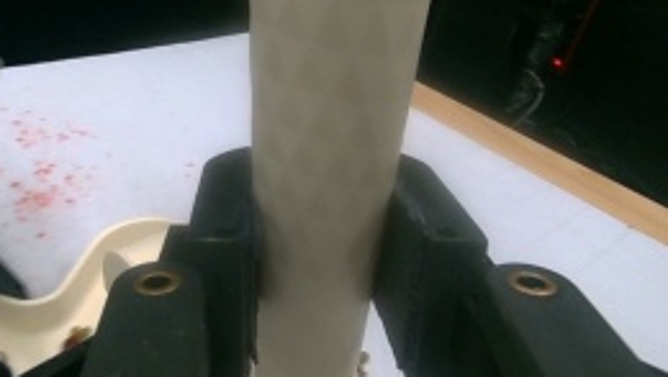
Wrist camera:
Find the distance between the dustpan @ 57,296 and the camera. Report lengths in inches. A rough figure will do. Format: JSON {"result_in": 9}
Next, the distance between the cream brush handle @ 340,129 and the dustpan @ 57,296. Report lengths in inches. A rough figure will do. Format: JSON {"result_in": 8}
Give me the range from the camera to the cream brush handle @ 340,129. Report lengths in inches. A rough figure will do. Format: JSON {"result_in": 3}
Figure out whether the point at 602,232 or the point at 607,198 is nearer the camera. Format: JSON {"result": "point at 602,232"}
